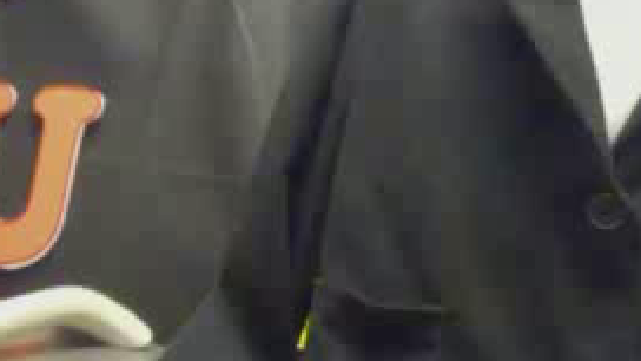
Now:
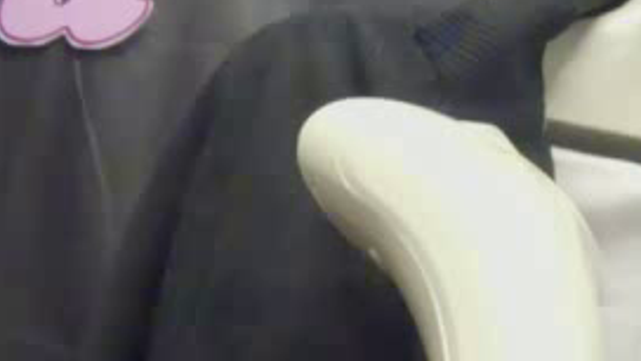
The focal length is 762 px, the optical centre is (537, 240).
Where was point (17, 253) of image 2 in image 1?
[177, 107]
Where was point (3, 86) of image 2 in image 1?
out of view
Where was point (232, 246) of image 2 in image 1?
out of view
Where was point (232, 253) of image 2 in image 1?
out of view
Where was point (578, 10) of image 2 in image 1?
out of view
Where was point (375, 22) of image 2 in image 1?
out of view
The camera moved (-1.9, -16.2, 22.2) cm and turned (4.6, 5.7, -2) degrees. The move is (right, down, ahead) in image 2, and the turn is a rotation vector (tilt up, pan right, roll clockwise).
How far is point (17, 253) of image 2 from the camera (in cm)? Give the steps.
In image 1: (177, 107)
Lens distortion: too large to triangulate
Depth: about 63.1 cm
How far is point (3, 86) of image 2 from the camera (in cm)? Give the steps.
In image 1: out of view, so can't triangulate
Depth: about 64.7 cm
